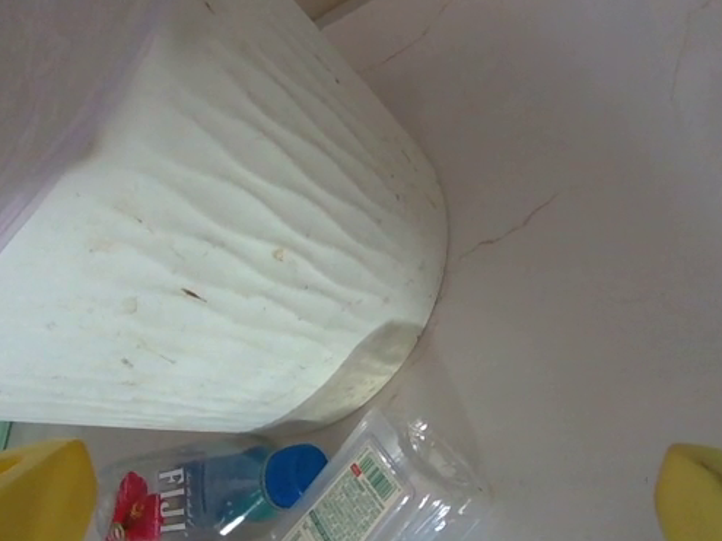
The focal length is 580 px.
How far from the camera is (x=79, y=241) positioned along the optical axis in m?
0.152

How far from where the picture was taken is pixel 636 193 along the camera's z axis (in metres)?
0.271

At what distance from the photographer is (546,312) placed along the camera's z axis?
0.913 feet

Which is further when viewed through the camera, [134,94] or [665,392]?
[665,392]

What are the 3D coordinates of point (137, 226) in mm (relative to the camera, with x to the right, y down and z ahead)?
(-65, -13, 167)

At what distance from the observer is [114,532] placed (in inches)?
13.11

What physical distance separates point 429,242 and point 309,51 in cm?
11.8

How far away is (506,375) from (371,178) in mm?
116

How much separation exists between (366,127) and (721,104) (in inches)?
6.50

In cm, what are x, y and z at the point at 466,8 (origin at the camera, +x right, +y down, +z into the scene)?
(7.0, -17.6, 37.9)

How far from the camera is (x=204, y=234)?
0.182 metres

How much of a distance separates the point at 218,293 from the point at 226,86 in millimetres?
68

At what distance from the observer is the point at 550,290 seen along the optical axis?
28.0 cm

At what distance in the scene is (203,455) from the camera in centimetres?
30.9

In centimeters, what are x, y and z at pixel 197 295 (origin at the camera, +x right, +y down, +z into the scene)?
(-5.4, 0.8, 19.2)

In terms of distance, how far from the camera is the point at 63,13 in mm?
134

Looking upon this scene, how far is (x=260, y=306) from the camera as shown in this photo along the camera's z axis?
0.215m

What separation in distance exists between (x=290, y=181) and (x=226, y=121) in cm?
3.5

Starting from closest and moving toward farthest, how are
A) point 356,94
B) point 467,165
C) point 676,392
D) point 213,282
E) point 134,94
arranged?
point 134,94 → point 213,282 → point 676,392 → point 356,94 → point 467,165

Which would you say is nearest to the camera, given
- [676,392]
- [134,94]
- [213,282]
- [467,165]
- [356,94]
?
[134,94]

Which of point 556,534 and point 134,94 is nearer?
point 134,94

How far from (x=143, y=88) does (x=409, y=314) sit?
0.586 feet

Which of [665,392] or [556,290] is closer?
[665,392]
